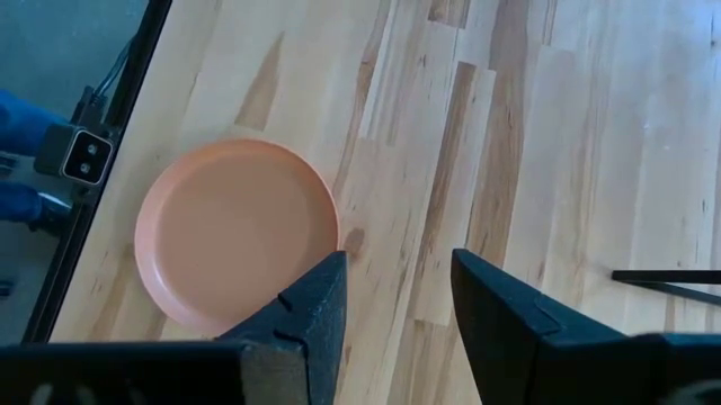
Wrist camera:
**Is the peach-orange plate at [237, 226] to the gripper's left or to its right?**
Left.

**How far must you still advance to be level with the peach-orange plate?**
231 mm.

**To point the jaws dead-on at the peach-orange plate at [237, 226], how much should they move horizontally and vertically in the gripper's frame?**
Left 139 mm and down 91 mm.

